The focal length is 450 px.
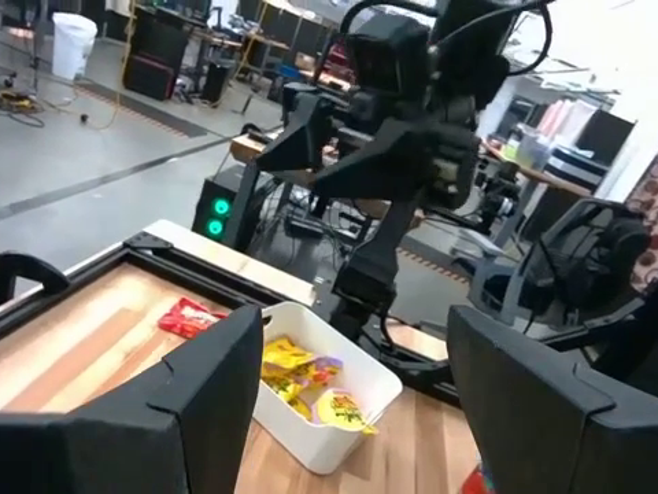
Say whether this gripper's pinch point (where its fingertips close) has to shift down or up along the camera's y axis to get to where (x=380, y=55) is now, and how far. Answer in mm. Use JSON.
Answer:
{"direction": "up", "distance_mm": 156}

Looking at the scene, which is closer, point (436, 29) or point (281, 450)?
point (436, 29)

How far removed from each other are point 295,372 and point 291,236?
2.337 meters

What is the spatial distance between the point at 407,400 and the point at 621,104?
15.682 ft

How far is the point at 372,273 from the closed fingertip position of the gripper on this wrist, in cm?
52.3

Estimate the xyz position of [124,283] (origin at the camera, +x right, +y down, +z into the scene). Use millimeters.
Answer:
(-305, 54, 651)

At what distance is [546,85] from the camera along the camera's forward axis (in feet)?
15.000

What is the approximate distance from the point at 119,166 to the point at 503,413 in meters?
3.660

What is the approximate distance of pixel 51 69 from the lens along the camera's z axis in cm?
468.3

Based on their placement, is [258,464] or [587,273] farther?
[587,273]

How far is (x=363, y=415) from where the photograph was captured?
1.740 feet

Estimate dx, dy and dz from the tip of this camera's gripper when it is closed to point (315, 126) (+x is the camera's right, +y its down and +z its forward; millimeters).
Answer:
(-18, -114, 239)

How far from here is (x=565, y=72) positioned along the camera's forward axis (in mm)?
4505

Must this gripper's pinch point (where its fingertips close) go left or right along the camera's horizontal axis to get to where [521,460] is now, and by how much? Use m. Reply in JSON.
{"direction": "right", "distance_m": 0.025}

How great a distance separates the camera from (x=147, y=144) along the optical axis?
393.9 cm

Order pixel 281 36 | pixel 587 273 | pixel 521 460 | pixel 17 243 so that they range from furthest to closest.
pixel 281 36
pixel 17 243
pixel 587 273
pixel 521 460

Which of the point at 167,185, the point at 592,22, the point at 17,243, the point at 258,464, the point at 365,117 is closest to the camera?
the point at 365,117

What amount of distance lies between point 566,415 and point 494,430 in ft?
0.075

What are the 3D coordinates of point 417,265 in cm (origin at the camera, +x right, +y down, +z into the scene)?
(68.6, 14.4, 348.0)

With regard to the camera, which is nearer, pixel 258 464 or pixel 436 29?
pixel 436 29

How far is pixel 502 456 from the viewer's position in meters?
0.082

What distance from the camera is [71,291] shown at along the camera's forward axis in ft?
1.903

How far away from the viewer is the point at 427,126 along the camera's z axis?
297mm

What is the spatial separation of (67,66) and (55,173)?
2556mm

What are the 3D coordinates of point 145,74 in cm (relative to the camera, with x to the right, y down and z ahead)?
(-216.3, -203.2, 518.6)

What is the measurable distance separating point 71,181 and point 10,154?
0.475 m

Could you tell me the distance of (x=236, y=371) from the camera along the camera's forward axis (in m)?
0.080
